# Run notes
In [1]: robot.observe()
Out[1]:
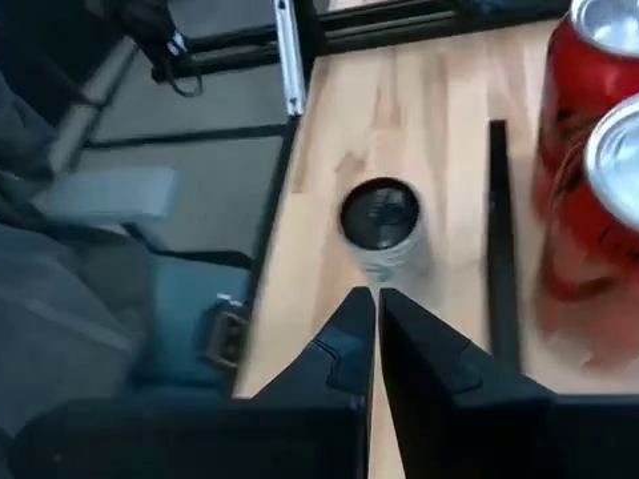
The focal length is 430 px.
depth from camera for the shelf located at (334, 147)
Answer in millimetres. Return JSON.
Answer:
{"result_mm": 521}
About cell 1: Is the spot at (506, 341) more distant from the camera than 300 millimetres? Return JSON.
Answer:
{"result": false}
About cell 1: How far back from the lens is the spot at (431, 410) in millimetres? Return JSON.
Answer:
{"result_mm": 64}
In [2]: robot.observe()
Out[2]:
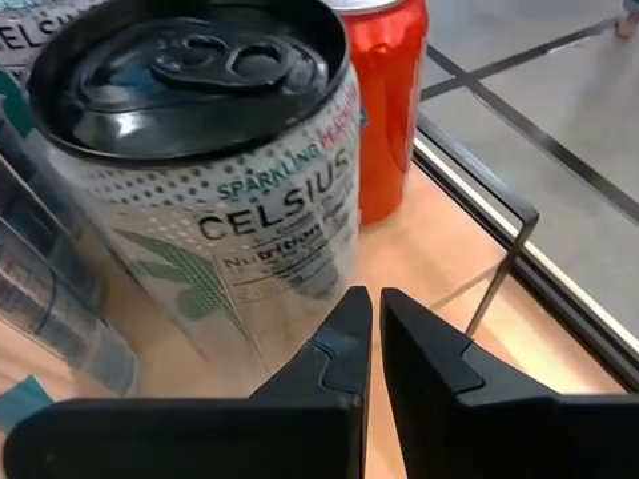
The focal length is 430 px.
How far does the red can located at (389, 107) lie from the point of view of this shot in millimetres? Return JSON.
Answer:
{"result_mm": 176}
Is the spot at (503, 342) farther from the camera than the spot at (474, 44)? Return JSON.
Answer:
{"result": false}
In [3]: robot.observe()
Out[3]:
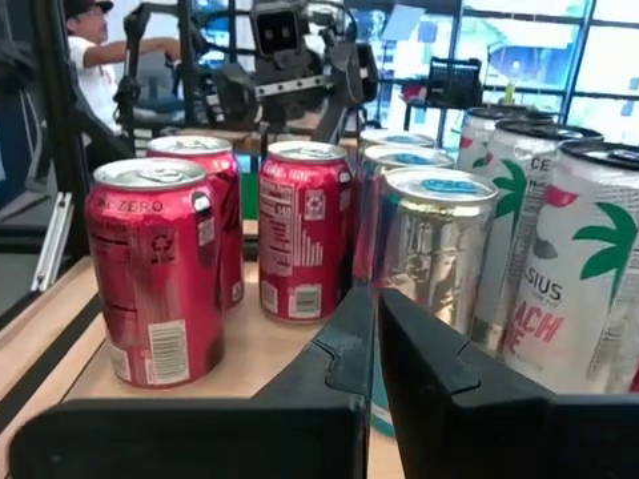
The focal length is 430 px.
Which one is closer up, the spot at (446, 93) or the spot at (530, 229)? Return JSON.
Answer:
{"result": "spot at (530, 229)"}
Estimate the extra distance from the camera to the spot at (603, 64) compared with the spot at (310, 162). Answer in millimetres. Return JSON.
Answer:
{"result_mm": 3448}
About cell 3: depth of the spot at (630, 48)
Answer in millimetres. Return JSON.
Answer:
{"result_mm": 3632}
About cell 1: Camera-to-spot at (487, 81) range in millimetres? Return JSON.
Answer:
{"result_mm": 492}
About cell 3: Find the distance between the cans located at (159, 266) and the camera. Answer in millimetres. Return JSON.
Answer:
{"result_mm": 216}
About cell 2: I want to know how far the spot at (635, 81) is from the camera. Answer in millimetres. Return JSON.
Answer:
{"result_mm": 1834}
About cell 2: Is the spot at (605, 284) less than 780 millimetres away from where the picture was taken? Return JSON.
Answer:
{"result": false}
